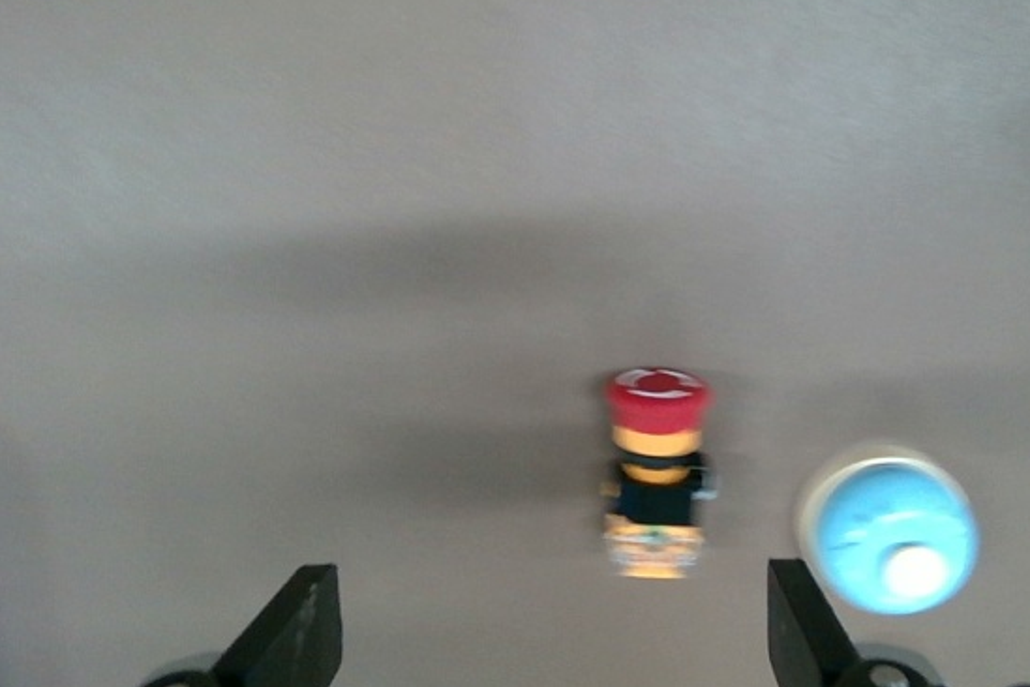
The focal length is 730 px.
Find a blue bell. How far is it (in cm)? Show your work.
Location: (892, 534)
Endpoints: (864, 457), (912, 612)
Apparent span = √((912 − 864)² + (612 − 457)²) = 162 px
Physical span ≈ 5.9 cm
Depth = focal length × physical span / apparent span = 730 × 5.9 / 162 = 26.6 cm
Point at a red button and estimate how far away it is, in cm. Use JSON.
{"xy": [657, 472], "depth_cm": 27.5}
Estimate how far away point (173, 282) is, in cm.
29.6
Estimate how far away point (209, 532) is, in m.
0.32
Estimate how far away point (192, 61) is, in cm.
27.8
